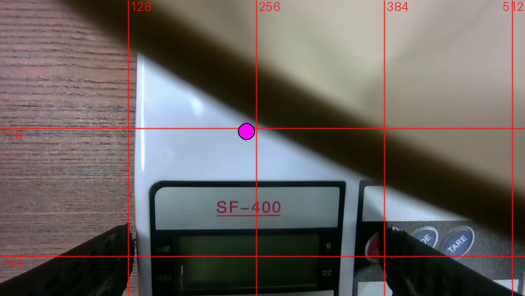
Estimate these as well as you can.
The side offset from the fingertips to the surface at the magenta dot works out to 0.005 m left.
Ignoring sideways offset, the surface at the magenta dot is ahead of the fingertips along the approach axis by 0.015 m.
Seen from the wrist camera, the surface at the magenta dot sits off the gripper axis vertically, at 0.037 m up.
